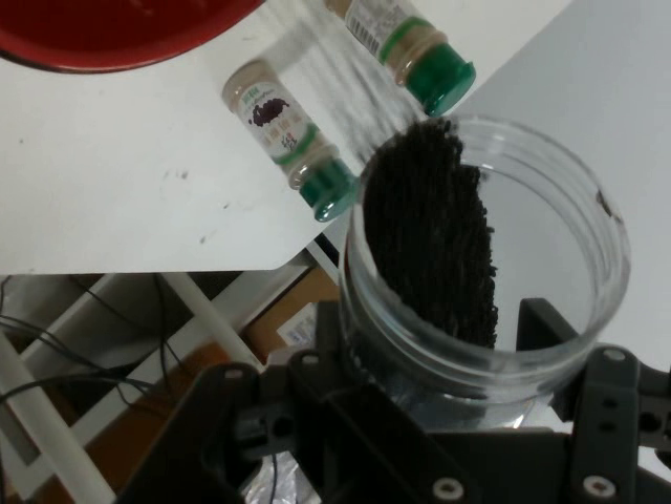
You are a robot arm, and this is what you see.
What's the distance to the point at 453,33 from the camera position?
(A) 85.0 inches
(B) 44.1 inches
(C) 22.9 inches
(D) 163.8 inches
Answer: C
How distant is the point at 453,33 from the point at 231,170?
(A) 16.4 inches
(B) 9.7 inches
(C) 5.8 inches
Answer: B
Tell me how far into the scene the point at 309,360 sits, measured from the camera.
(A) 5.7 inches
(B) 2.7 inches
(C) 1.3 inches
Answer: A
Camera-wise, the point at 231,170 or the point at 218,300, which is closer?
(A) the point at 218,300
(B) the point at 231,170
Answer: B
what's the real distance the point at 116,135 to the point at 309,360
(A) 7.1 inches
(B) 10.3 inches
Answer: B
